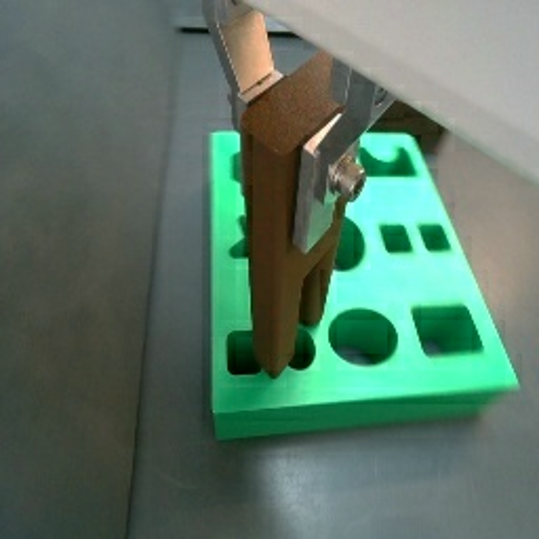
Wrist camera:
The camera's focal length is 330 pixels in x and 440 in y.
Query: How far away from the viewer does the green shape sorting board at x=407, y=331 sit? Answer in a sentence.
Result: The green shape sorting board at x=407, y=331 has a depth from the camera of 262 mm.
